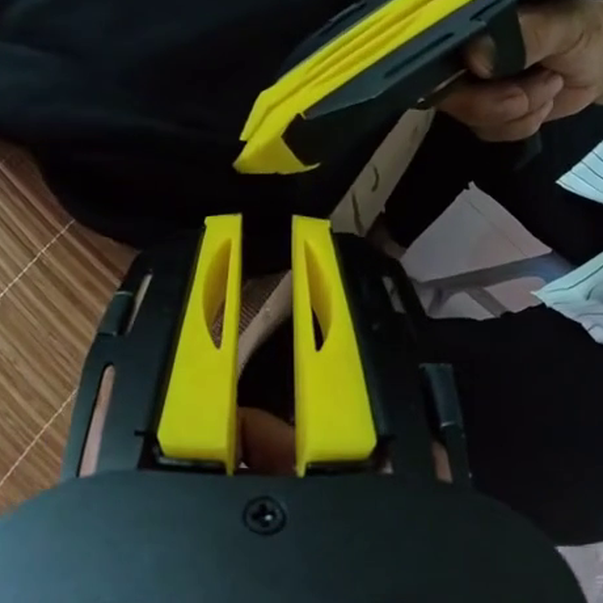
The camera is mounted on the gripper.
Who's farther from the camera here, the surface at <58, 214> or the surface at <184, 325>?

the surface at <58, 214>

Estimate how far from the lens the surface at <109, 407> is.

68 millimetres

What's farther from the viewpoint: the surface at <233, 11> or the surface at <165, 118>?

the surface at <233, 11>

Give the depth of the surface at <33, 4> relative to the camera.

178 millimetres

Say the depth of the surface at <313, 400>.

75 millimetres

